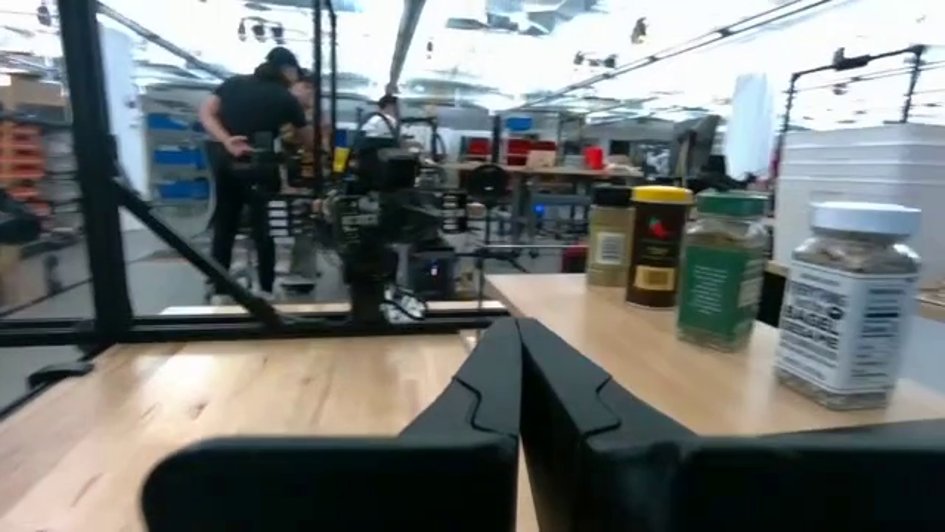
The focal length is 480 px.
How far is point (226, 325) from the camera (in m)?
0.735
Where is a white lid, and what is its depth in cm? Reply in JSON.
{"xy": [880, 219], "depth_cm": 24.1}
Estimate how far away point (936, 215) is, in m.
0.954
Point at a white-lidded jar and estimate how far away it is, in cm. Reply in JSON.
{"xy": [848, 308], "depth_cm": 24.9}
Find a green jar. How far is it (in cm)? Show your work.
Pixel: (727, 234)
Opposite edges: (682, 266), (762, 274)
Span in pixels = √((762 - 682)² + (274 - 266)²) = 80 px
Real span ≈ 5.6 cm
Depth = focal length × real span / span in pixels = 480 × 5.6 / 80 = 33.6 cm
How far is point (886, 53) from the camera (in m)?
3.177
